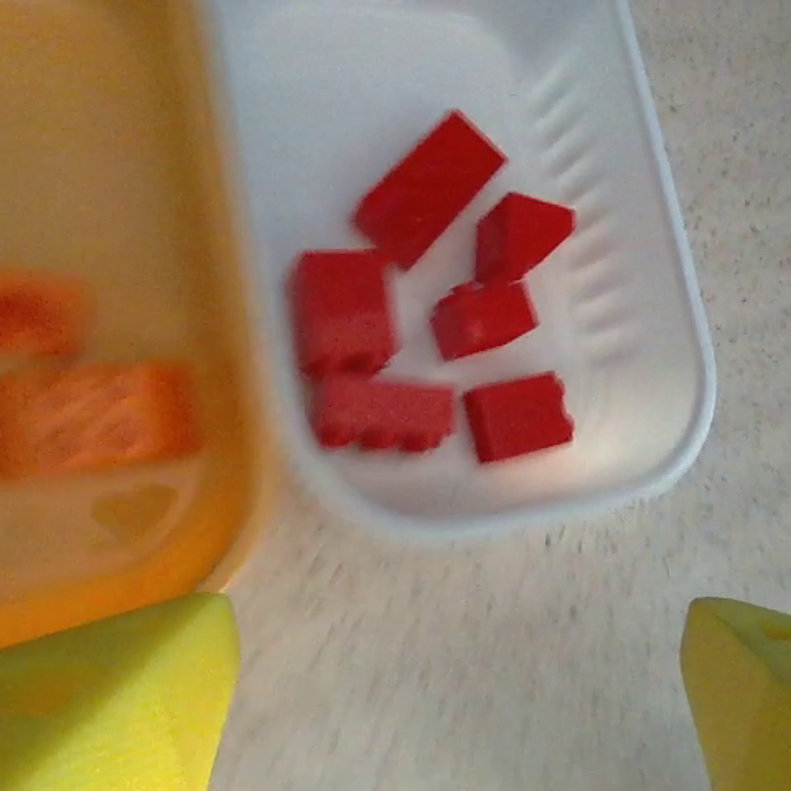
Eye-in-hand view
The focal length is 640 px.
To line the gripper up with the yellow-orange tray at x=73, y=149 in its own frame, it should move 139 mm left and 48 mm up.
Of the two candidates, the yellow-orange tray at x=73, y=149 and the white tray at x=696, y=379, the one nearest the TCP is the white tray.
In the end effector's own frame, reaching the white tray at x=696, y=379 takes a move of 89 mm right, 32 mm down and 152 mm forward.
